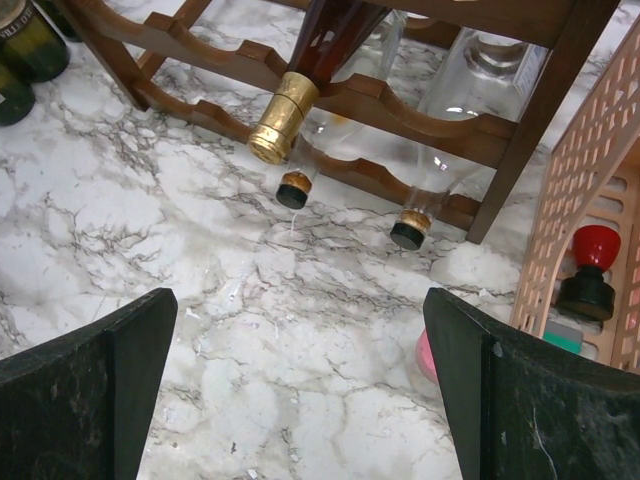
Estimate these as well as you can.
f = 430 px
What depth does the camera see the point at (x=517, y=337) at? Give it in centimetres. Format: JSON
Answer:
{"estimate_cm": 9.9}
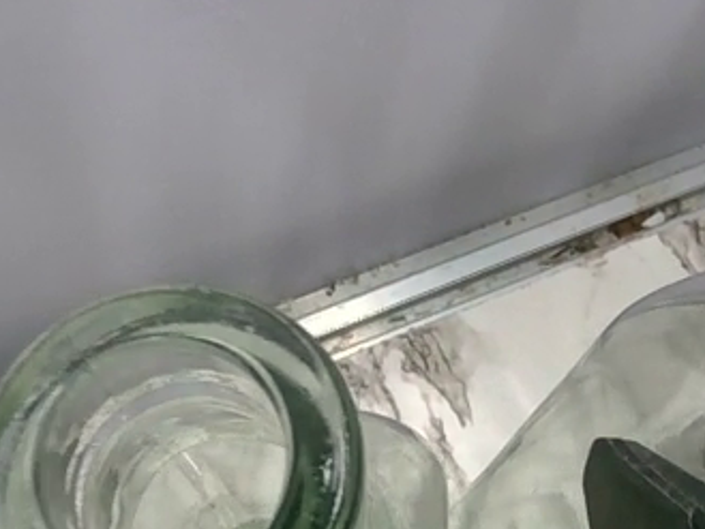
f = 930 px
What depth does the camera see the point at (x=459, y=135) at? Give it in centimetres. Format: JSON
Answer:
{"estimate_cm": 32.7}
